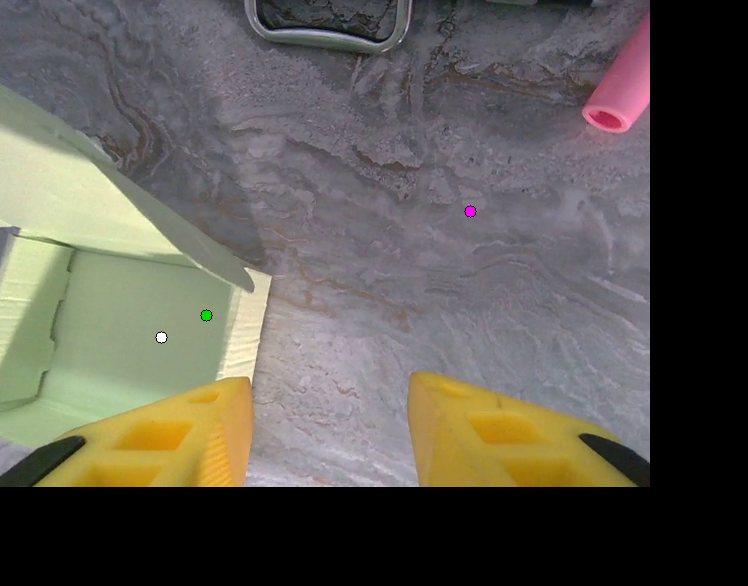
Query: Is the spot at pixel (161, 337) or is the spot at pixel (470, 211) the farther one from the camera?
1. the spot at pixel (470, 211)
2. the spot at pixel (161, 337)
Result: 2
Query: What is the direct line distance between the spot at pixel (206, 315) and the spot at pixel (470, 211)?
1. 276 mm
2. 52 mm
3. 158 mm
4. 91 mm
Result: 3
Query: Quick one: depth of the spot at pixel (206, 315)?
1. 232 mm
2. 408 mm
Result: 1
